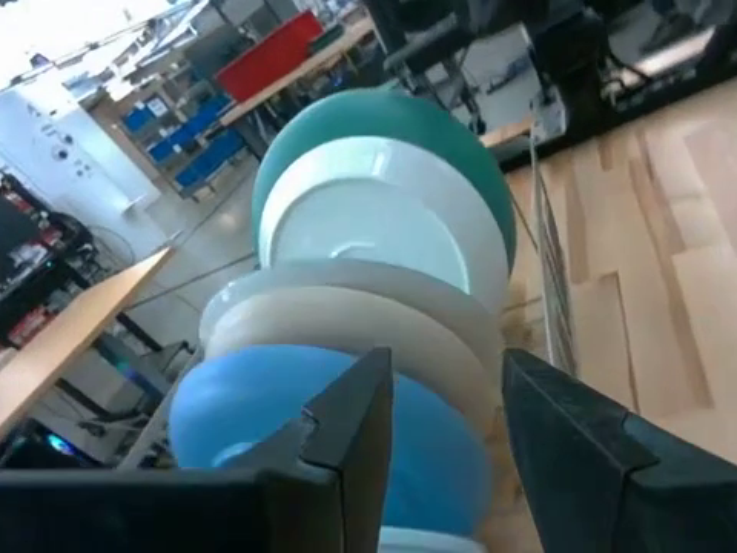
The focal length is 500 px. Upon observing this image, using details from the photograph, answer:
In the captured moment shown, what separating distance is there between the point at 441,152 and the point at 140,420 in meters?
2.769

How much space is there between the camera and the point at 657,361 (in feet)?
1.098

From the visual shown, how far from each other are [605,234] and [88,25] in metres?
5.630

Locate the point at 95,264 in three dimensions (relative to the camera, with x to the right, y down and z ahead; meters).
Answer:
(-1.519, -0.063, 2.883)

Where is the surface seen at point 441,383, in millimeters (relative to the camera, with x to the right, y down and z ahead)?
(41, 59, 272)

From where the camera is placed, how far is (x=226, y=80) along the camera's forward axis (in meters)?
2.843

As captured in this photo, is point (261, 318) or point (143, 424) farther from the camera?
point (143, 424)

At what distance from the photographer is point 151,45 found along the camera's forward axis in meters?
5.092

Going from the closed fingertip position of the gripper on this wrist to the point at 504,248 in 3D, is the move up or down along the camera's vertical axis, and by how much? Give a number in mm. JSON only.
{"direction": "up", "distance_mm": 43}

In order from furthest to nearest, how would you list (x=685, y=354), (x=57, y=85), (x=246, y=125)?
(x=57, y=85), (x=246, y=125), (x=685, y=354)

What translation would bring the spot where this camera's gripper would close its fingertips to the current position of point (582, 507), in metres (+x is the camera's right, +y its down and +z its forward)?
(0.012, 0.012, -0.041)

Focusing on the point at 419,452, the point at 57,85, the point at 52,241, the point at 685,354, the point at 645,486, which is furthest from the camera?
the point at 57,85

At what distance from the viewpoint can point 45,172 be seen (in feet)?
14.495

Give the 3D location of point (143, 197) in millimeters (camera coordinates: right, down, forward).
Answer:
(-2172, -766, 4981)

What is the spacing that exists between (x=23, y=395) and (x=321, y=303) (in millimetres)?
1813

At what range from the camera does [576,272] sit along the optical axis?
452mm

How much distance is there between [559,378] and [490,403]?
0.228 metres

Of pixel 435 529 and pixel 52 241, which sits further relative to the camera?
pixel 52 241

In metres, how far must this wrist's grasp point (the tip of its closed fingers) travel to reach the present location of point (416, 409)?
0.143

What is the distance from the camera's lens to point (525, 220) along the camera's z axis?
56.9cm

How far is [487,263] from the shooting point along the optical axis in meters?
0.380

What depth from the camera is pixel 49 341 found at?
2.067 m

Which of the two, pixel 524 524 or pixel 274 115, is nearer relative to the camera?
pixel 524 524

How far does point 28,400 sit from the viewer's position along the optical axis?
1.637m

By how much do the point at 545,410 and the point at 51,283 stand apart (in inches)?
120.62

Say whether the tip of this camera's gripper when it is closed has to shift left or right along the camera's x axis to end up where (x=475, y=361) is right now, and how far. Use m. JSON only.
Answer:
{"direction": "right", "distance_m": 0.047}

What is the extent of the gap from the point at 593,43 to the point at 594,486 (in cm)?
62.5
